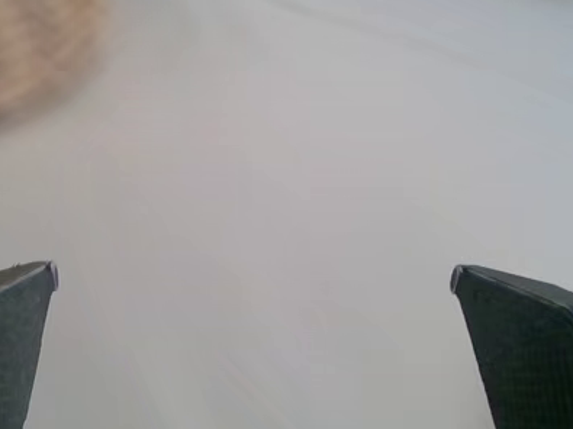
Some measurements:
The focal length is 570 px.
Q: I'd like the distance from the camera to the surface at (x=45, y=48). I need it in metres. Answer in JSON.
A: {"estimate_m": 0.263}
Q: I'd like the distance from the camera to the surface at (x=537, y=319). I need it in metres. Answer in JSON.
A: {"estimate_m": 0.082}
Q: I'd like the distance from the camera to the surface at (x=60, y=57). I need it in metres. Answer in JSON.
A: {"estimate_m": 0.273}
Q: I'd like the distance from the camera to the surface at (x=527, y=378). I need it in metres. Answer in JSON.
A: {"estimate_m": 0.083}
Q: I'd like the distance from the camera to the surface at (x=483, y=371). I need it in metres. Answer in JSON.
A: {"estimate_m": 0.096}
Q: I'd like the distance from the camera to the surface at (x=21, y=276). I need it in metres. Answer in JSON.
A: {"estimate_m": 0.084}
